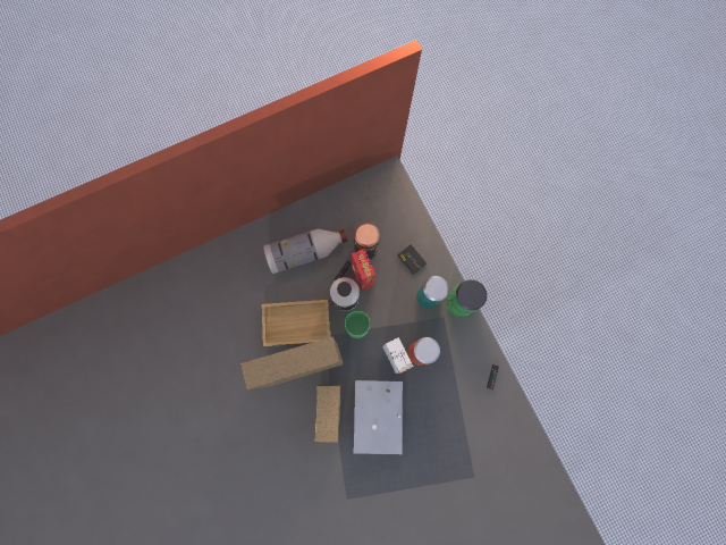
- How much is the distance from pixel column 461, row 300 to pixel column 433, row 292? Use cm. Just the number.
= 6
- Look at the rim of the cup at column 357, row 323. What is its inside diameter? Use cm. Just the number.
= 5
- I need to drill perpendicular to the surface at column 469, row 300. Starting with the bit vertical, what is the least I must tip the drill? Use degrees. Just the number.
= 1
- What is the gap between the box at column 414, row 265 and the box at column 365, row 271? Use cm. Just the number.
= 8
